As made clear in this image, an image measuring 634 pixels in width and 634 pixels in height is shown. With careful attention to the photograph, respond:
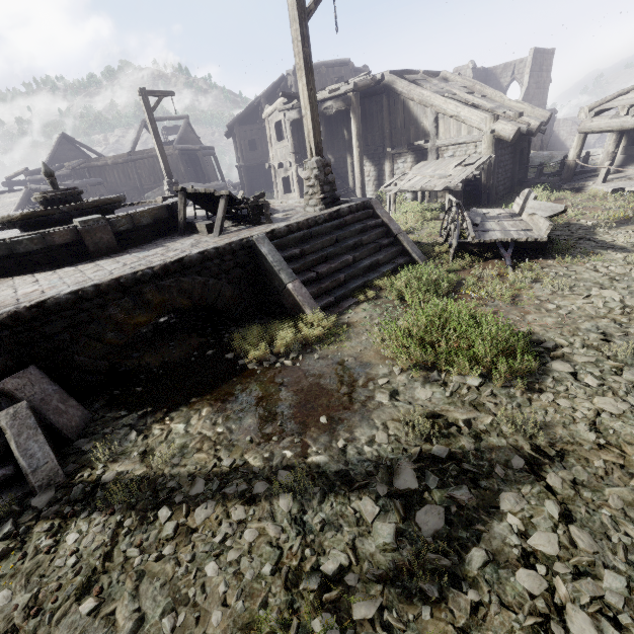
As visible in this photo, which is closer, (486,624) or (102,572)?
(486,624)

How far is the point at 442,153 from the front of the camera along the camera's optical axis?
14367mm

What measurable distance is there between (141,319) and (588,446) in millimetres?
6020

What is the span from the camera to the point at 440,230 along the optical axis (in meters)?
10.3

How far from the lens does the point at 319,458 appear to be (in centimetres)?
345

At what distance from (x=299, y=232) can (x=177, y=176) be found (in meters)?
30.6

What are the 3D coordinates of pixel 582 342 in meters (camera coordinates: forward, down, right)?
(4.57, 0.36, 3.73)

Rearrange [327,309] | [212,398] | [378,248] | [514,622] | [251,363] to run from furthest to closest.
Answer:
[378,248] > [327,309] > [251,363] > [212,398] > [514,622]

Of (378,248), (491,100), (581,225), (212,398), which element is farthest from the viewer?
(491,100)

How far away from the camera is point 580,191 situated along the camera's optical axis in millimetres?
13199

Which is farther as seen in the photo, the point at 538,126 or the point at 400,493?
the point at 538,126

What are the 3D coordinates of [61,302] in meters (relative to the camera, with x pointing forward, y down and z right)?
(4.55, -0.21, -3.61)

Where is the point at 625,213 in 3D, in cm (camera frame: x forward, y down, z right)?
(978, -311, 924)

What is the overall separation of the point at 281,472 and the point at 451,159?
14820mm

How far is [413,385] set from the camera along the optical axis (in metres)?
4.26

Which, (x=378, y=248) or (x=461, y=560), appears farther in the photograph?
(x=378, y=248)

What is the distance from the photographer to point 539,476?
2.95 metres

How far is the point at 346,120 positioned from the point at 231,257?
14500 millimetres

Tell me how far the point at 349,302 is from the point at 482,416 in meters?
3.61

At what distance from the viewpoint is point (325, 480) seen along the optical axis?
126 inches

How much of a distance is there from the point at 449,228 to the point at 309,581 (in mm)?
8962

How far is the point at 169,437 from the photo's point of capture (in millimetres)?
4030

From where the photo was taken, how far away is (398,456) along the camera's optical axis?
10.9ft
